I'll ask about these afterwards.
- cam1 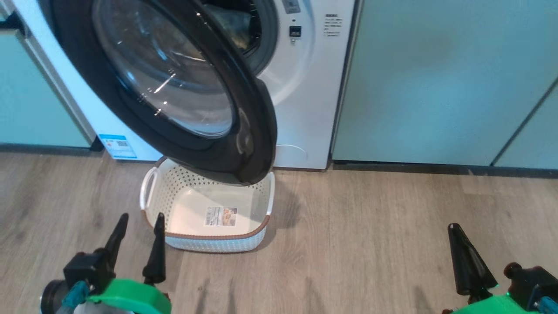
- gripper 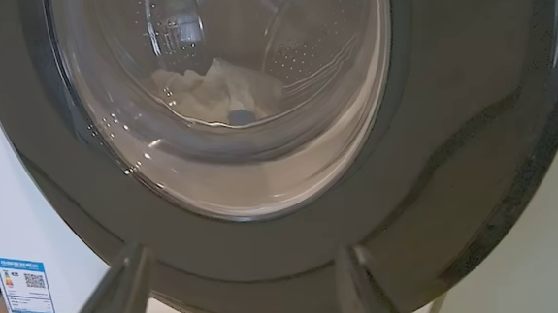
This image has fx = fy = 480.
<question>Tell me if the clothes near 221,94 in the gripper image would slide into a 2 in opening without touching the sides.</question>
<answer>Nope</answer>
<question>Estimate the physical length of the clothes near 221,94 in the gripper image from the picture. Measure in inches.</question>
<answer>5.2 in</answer>
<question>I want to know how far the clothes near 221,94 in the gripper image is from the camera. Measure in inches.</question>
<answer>19.5 in</answer>
